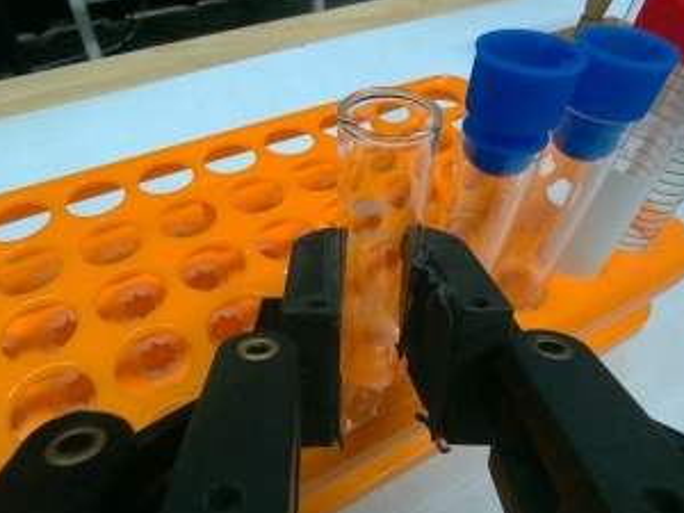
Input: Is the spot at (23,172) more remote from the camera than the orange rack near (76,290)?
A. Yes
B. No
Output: A
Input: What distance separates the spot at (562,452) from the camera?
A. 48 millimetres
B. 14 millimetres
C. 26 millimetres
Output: A
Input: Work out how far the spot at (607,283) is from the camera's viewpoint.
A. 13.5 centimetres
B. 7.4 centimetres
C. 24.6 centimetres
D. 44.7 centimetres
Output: A
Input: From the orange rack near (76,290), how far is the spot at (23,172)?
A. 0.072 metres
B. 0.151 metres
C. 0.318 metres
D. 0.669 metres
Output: B
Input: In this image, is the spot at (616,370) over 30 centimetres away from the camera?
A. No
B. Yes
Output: A
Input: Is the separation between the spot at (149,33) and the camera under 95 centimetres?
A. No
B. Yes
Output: A
